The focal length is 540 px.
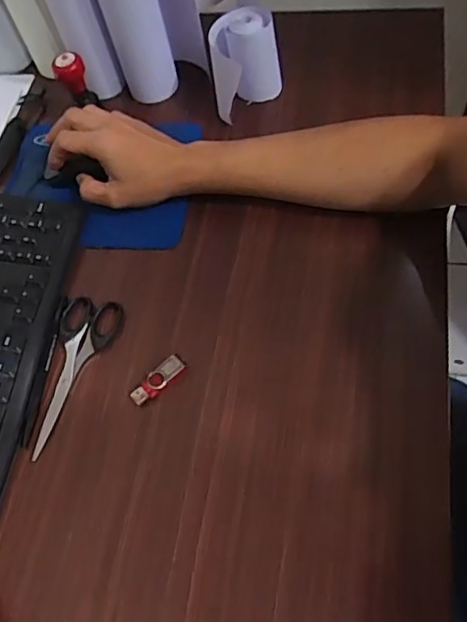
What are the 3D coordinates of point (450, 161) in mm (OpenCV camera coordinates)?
(183, -126, 461)

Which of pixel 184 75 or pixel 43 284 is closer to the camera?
pixel 43 284

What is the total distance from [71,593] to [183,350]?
0.21 meters

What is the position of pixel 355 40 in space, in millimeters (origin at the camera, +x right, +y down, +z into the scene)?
(156, -345, 702)

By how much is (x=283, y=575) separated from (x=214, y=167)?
372mm

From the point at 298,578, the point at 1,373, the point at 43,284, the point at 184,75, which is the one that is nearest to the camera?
the point at 298,578

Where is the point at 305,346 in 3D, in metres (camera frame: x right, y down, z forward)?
(0.060, 0.030, 0.458)

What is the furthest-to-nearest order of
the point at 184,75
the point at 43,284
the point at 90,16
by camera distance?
1. the point at 184,75
2. the point at 90,16
3. the point at 43,284

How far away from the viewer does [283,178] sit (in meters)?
0.53

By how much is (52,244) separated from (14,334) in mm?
106

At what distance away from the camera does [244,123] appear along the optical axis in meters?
0.66

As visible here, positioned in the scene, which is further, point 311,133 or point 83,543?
point 311,133

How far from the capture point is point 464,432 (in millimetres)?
584

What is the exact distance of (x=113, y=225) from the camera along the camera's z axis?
572 mm

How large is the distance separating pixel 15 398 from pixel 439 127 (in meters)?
0.43

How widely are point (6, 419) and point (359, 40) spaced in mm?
612

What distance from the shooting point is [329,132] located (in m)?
0.52

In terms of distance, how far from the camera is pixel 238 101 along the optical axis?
0.64 meters

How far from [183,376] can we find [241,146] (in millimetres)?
239

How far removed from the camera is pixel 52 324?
0.51 meters

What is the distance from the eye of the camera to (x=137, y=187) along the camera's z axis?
555 millimetres

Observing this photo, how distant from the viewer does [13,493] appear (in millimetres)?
442
